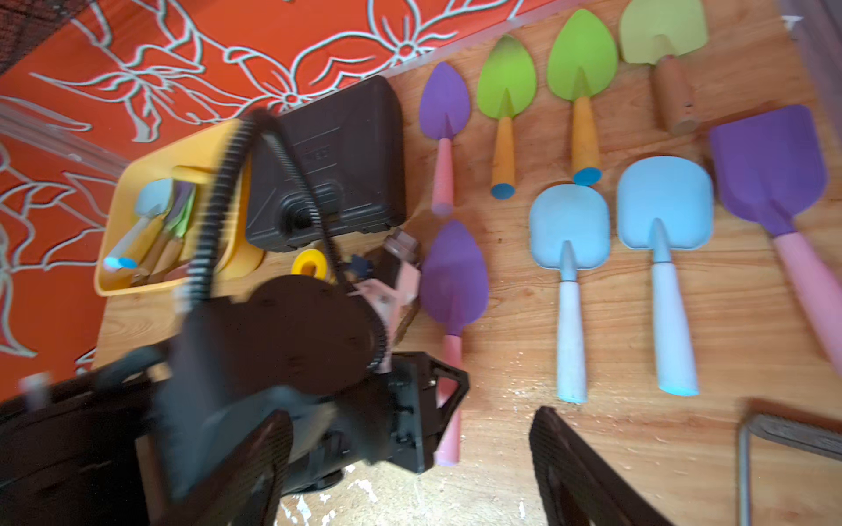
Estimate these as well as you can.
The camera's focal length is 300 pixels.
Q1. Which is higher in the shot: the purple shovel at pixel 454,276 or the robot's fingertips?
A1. In the shot, the purple shovel at pixel 454,276 appears higher than the robot's fingertips.

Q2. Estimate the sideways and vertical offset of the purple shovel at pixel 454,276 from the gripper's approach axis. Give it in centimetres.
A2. The gripper should go 4.7 centimetres right and 8.6 centimetres down.

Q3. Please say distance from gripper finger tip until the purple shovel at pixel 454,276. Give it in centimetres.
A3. It measures 25.7 centimetres.

